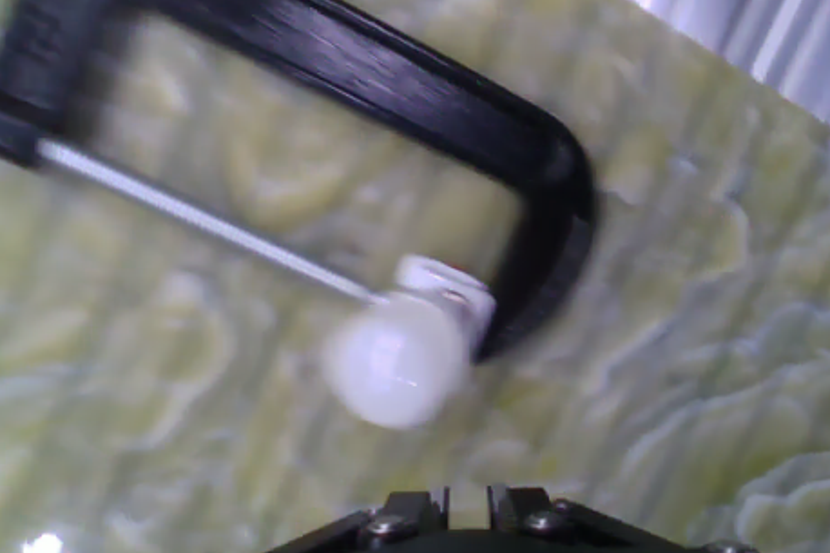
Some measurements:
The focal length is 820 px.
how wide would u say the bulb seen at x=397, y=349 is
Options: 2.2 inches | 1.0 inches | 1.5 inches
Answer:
2.2 inches
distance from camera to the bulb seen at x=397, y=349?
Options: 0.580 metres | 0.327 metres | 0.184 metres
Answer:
0.327 metres
